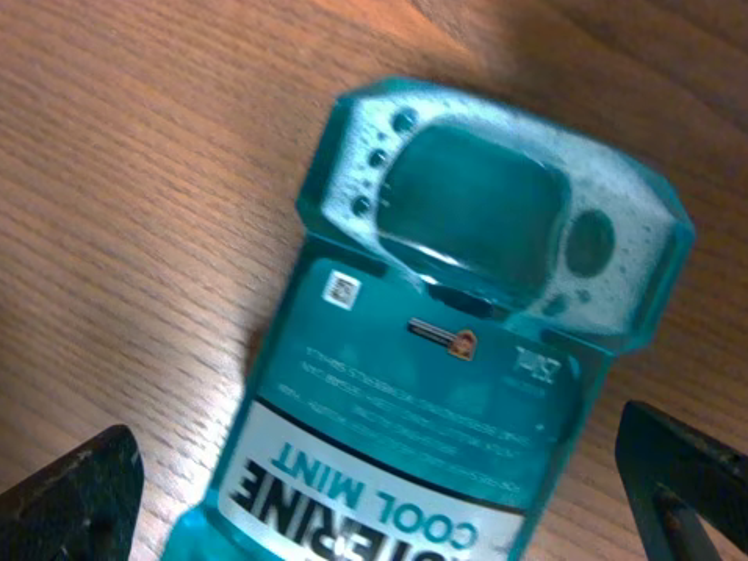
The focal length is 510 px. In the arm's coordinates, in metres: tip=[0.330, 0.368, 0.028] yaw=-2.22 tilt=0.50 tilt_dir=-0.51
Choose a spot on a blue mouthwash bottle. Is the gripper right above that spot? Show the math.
Blue mouthwash bottle: at (499, 238)
Going straight down, the gripper lands at: (363, 463)
Gap right in the picture ≈ 0.024 m
Gap up in the picture ≈ 0.042 m
Picture right, in the arm's axes = (cos(yaw), sin(yaw)) = (cos(-2.22), sin(-2.22)) = (-0.605, -0.797)
Picture up, in the arm's axes = (-sin(yaw), cos(yaw)) = (0.797, -0.605)
Move = gap right · picture right + gap up · picture up = 0.024 · (-0.605, -0.797) + 0.042 · (0.797, -0.605) = (0.019, -0.045) m
Goal = tip + move = (0.330, 0.368) + (0.019, -0.045) = (0.349, 0.323) m
Distance to move = √(0.019² + (-0.045)²) = 0.049 m
Lined up (within 0.02 m)? 0.049 ≥ 0.02, so no
